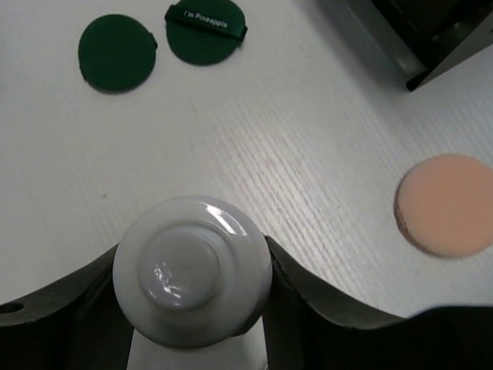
Query: For a 0.9 inches opening, is the small white bottle at (192, 272) narrow enough?
Result: No.
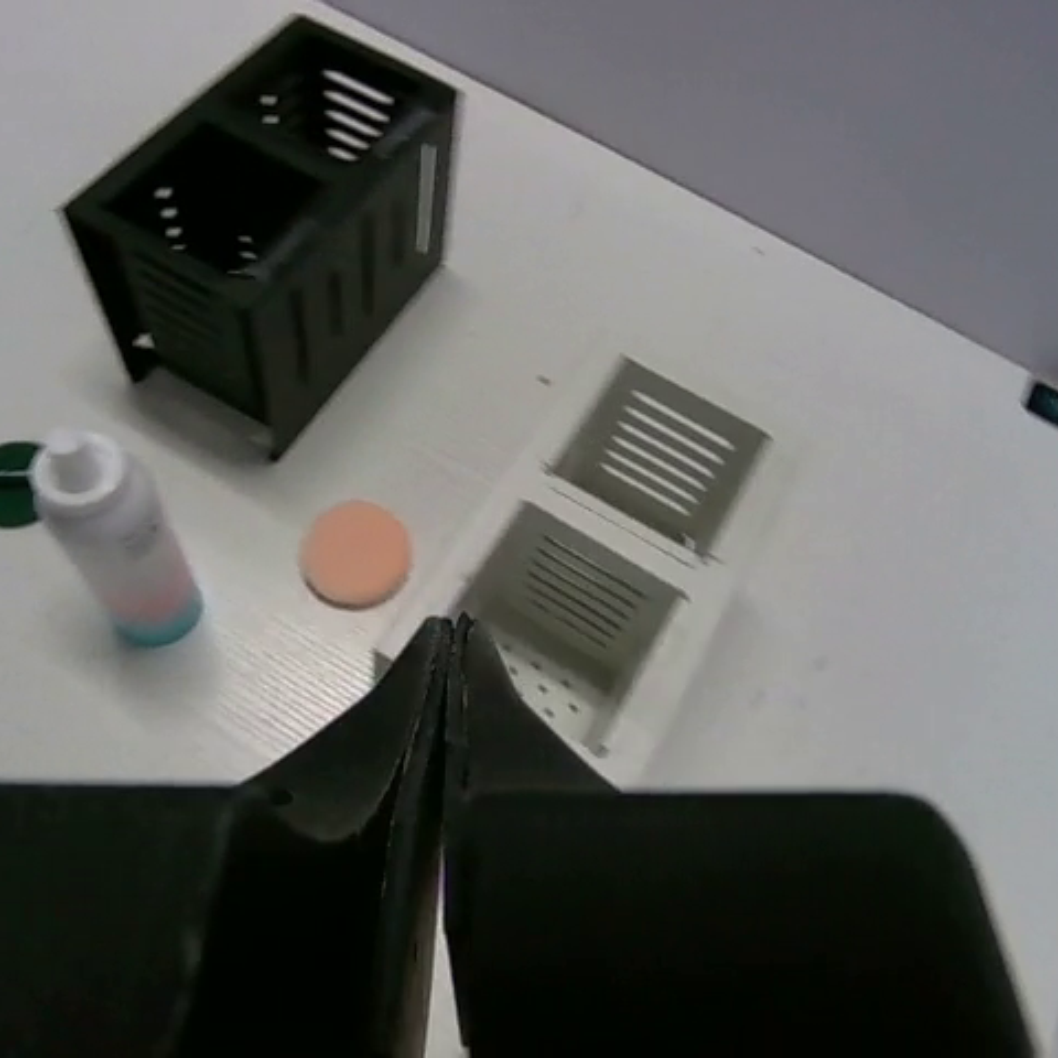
Query: For a 10 inches opening, is the black organizer at (322, 230) narrow enough?
Result: Yes.
